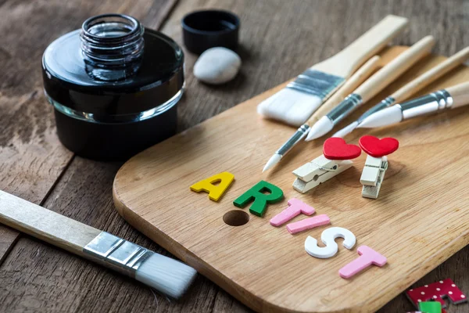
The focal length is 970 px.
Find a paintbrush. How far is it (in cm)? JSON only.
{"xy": [327, 74], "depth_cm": 54.7}
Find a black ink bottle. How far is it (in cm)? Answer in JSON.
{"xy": [112, 86], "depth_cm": 47.0}
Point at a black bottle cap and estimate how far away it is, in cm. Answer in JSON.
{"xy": [210, 30], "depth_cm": 63.1}
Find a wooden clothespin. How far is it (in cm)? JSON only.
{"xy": [326, 164], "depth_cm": 46.5}
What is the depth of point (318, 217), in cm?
44.5
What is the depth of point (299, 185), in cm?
46.4
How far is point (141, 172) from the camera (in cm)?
47.6
